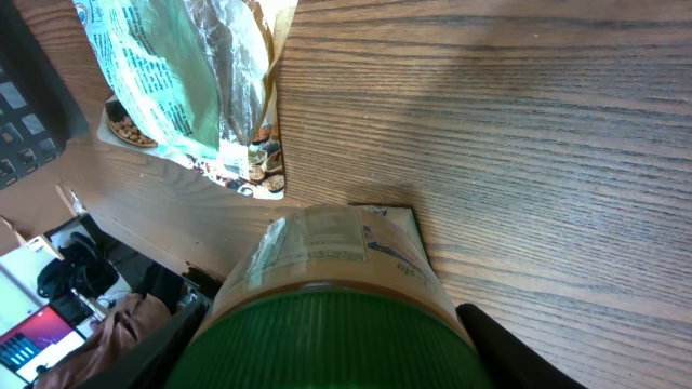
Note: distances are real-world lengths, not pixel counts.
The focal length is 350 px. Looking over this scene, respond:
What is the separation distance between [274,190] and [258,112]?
0.237ft

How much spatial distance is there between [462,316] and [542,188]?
0.10 meters

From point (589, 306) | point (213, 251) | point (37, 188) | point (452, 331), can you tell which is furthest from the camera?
point (37, 188)

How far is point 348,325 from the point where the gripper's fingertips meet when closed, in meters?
0.04

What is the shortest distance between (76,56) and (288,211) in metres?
0.28

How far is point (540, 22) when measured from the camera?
0.404ft

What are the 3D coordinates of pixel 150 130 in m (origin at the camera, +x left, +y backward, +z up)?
(0.110, -0.199, 0.036)

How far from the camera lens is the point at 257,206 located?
12.46 inches

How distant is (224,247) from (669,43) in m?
0.41

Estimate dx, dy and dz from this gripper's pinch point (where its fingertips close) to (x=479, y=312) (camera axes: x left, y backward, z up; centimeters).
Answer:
(-3.3, 1.0, 0.6)

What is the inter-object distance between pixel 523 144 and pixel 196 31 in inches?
6.64

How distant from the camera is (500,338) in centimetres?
7.2

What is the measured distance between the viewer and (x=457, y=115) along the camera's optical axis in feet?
0.53

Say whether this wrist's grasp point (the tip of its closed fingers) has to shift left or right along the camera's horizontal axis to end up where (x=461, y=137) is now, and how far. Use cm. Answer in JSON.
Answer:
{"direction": "right", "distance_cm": 5.6}

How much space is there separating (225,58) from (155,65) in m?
0.04

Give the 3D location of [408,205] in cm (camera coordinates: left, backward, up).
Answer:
(-3.9, -21.1, -0.8)

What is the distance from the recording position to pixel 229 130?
0.21m

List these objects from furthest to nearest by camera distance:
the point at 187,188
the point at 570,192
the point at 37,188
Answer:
the point at 37,188
the point at 187,188
the point at 570,192

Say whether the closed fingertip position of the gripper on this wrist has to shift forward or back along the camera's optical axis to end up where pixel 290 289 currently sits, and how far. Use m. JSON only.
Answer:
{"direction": "back", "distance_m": 0.026}

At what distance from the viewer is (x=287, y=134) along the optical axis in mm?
237

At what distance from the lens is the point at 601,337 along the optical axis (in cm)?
18.5

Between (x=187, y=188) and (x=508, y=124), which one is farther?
(x=187, y=188)

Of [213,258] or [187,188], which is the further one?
[213,258]

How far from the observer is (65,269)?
3.25 meters

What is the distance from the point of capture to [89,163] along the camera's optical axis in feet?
1.80

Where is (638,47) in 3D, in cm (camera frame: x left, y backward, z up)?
(-9.6, -11.2, 4.7)

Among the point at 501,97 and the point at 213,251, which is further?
the point at 213,251
